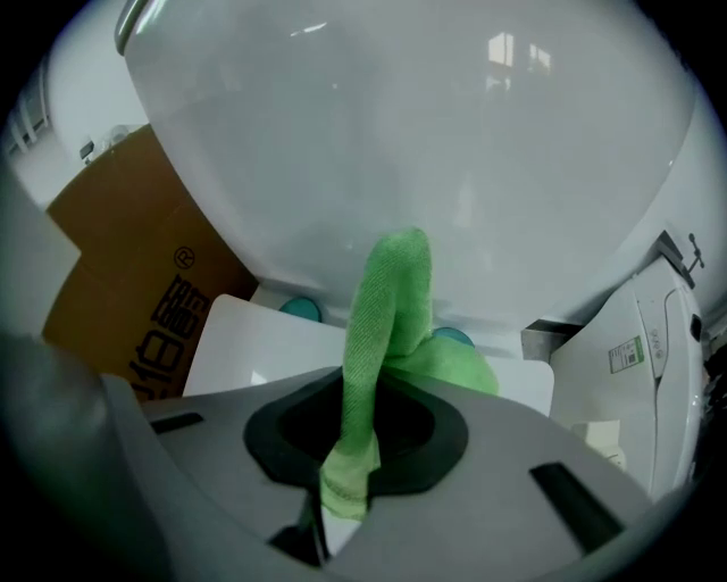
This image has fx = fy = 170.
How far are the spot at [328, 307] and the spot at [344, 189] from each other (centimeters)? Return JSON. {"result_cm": 14.4}
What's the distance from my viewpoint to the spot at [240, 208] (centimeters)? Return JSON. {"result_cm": 10.9}
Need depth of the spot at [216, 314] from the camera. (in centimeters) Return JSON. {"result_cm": 15.7}
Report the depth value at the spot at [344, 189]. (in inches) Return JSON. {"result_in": 3.3}
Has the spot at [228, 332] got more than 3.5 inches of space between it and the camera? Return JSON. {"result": true}
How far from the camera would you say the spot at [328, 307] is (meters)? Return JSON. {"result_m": 0.202}
